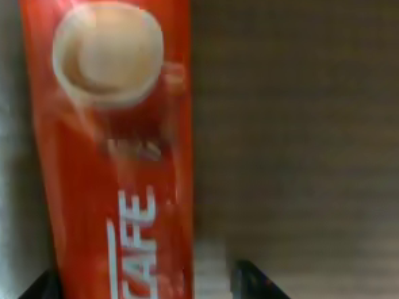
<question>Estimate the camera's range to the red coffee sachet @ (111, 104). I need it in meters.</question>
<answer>0.07 m.</answer>
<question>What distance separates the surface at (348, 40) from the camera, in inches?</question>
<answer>4 in.</answer>
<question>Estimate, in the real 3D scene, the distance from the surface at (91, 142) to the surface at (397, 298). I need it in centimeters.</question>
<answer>9 cm.</answer>
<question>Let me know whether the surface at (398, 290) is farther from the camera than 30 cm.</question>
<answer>No.</answer>
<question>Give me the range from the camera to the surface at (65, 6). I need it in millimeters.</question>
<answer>66 mm.</answer>
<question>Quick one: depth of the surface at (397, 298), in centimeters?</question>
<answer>11 cm.</answer>
